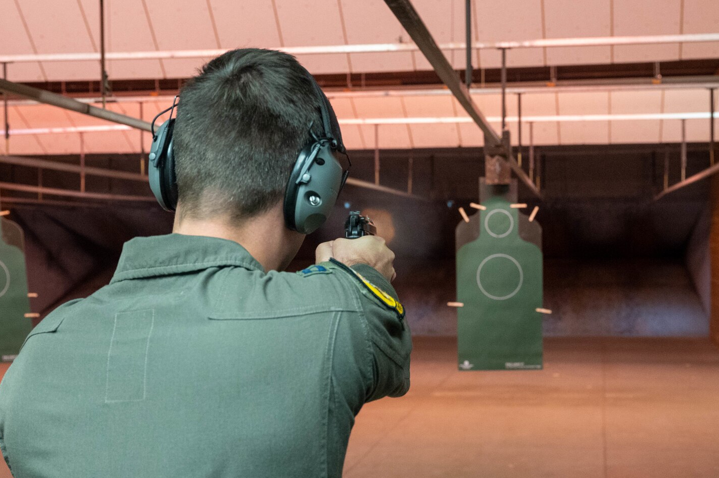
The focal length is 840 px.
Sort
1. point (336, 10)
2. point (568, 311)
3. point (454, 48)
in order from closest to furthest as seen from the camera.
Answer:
point (454, 48), point (336, 10), point (568, 311)

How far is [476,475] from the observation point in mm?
5311

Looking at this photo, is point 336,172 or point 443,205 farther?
point 443,205

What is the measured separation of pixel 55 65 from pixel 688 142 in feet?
24.3

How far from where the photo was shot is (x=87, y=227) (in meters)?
16.3

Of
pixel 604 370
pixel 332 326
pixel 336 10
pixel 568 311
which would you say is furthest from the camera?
pixel 568 311

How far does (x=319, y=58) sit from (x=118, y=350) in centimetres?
671

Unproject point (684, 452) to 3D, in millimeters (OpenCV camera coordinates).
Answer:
(2246, 1476, 5796)

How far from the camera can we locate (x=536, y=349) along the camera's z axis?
6786mm

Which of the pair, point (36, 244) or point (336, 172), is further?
point (36, 244)

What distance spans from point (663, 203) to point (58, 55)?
10657mm

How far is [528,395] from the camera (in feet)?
26.4

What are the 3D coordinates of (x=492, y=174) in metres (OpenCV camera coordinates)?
(1.04, -0.51, 6.57)

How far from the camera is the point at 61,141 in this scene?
10901 millimetres

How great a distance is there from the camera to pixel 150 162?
41.9 inches

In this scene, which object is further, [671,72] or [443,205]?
[443,205]

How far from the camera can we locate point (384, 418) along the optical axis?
709cm

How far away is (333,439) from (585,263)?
14985mm

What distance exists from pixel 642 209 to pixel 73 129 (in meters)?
9.72

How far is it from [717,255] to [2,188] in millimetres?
10672

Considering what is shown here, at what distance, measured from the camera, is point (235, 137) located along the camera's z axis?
929mm

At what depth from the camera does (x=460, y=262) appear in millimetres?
6984

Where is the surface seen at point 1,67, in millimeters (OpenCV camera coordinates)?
(-3524, -1687, 8239)
